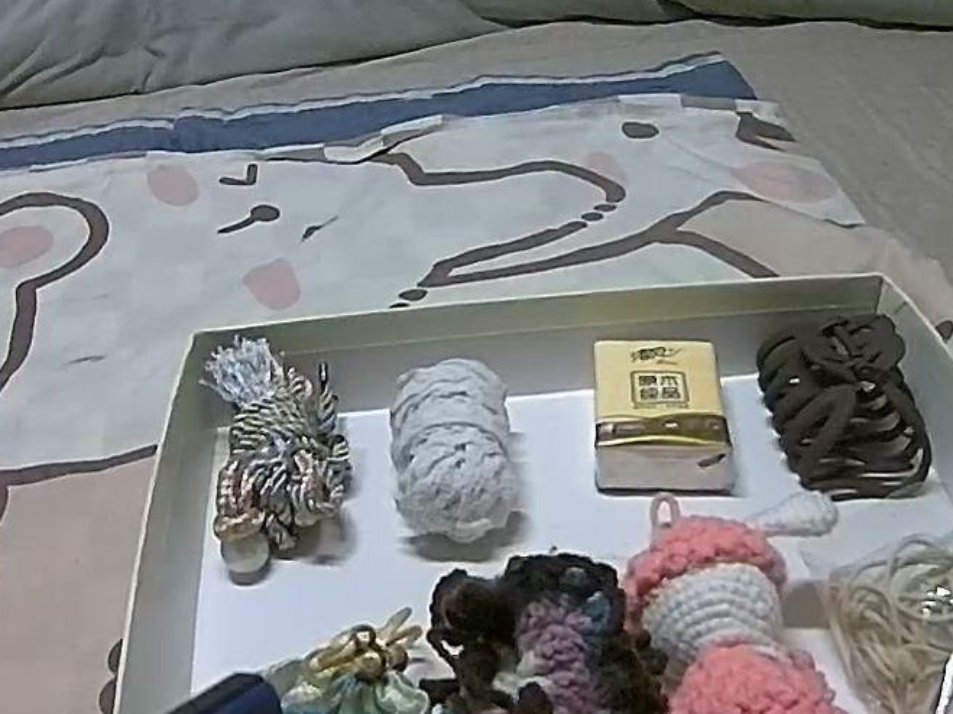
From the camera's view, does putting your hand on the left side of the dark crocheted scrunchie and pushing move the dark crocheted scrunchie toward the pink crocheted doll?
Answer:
yes
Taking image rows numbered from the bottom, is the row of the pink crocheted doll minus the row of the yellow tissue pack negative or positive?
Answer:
negative
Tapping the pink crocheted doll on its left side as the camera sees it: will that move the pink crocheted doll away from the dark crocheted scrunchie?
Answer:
yes
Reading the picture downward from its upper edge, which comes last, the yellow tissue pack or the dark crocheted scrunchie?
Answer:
the dark crocheted scrunchie
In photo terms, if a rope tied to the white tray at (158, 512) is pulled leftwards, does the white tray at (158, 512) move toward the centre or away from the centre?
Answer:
away from the centre
